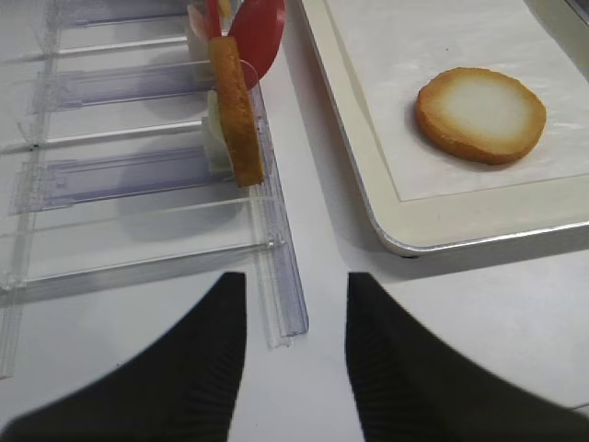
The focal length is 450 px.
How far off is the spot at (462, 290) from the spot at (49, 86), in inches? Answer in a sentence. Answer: The 3D distance between the spot at (49, 86) and the spot at (462, 290) comes to 14.8 inches.
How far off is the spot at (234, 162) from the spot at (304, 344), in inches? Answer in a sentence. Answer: The 3D distance between the spot at (304, 344) and the spot at (234, 162) comes to 4.8 inches.
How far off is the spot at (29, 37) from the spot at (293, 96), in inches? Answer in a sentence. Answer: The 3D distance between the spot at (293, 96) and the spot at (29, 37) comes to 10.1 inches.
